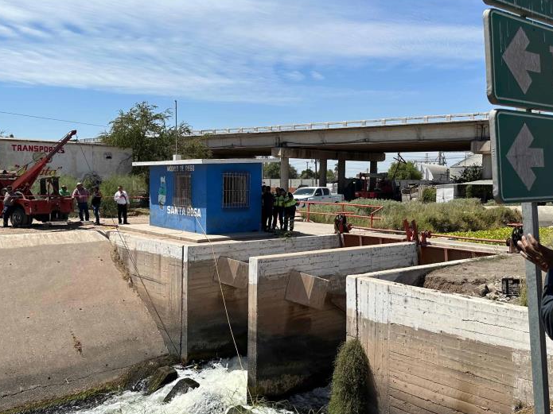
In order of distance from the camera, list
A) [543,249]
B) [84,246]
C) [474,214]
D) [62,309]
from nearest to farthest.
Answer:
[543,249] → [62,309] → [84,246] → [474,214]

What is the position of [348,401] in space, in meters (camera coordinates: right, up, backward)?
(1.29, -3.53, -9.94)

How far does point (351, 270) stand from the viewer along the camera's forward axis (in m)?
13.9

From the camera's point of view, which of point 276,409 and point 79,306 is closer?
point 276,409

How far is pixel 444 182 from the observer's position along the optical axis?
59.6 metres

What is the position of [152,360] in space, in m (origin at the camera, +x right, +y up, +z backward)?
(-3.25, -4.01, -14.21)

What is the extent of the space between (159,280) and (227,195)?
367 cm

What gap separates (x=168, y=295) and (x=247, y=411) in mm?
4792

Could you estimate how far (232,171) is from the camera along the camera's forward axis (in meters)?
17.6

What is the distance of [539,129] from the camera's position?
10.6 feet

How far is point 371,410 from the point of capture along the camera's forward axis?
32.8 feet

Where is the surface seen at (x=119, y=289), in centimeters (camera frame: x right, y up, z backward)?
(-461, -244, -1598)

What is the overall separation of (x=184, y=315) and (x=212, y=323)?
0.89 m

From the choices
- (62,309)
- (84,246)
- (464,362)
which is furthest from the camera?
(84,246)

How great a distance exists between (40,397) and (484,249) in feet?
38.0

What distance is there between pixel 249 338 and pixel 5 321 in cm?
607

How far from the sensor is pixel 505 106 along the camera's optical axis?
10.2 ft

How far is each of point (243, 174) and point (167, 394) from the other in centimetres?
776

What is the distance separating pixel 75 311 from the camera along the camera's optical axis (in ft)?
47.3

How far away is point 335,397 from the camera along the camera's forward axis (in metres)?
10.1

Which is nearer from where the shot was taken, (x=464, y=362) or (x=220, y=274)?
(x=464, y=362)

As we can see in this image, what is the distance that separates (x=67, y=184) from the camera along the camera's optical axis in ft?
93.2

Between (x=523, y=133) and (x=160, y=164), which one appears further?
(x=160, y=164)
